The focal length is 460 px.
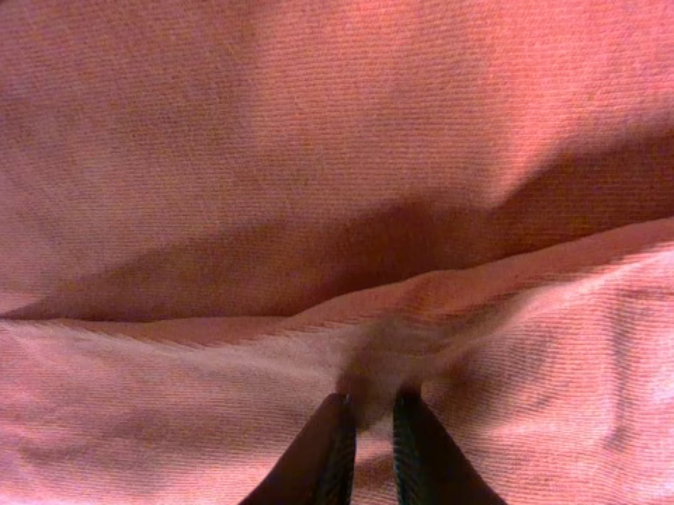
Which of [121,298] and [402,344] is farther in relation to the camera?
[121,298]

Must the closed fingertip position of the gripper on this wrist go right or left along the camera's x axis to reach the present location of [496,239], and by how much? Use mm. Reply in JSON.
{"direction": "right", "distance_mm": 23}

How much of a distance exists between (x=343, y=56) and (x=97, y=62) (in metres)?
0.047

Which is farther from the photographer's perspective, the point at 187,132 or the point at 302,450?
the point at 187,132

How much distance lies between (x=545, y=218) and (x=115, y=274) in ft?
0.301

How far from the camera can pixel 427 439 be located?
2.72 inches

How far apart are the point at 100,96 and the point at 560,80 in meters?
0.085

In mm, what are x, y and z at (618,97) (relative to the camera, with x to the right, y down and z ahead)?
(47, -26, 72)

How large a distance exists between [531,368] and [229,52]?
7.8 centimetres

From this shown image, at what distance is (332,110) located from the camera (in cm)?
8.1

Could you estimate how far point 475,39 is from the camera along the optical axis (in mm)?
71

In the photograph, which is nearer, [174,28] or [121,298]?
[174,28]

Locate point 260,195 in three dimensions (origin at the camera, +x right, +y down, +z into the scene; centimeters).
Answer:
(-1.5, -1.1, 9.3)

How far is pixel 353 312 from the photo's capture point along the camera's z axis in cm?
8.7

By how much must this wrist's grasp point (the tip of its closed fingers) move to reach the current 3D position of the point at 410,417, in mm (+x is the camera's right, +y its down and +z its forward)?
(6, -6, -16)

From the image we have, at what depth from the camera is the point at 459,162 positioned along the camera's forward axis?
0.080 m

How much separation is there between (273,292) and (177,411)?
1.52 inches

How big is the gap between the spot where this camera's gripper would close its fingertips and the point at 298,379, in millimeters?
17

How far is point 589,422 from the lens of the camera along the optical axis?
0.083 metres

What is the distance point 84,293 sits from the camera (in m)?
0.109

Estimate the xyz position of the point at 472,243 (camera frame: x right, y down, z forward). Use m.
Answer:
(0.026, -0.002, 0.085)

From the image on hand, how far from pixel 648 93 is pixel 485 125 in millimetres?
27

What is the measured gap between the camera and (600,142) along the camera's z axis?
0.075 m

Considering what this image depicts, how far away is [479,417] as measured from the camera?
0.284 ft

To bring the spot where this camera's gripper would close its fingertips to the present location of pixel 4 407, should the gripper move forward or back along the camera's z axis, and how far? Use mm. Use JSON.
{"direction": "forward", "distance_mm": 26}
